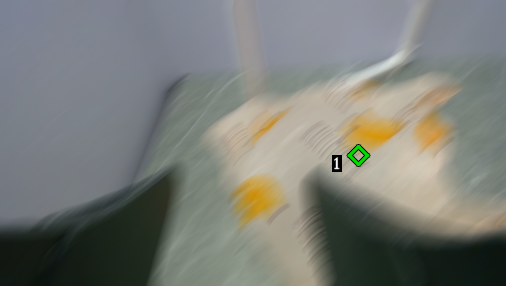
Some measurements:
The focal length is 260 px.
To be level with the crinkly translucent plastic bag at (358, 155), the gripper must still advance 3.0 inches.
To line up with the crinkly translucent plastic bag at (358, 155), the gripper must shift right.
